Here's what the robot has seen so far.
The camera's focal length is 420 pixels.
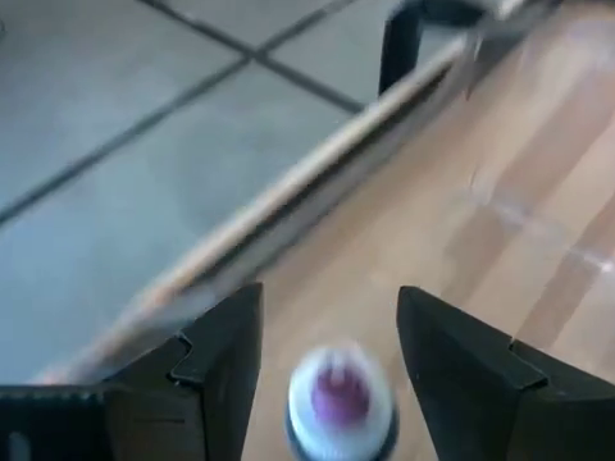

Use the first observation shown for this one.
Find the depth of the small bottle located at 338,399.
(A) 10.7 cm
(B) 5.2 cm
A
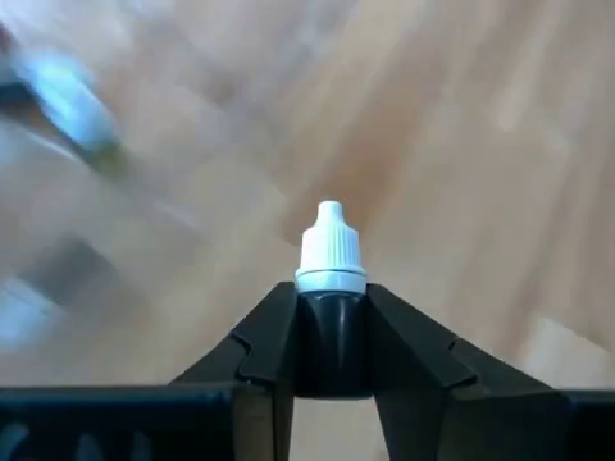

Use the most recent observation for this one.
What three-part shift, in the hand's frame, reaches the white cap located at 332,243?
0.2 cm to the left; 1.8 cm up; 0.1 cm back
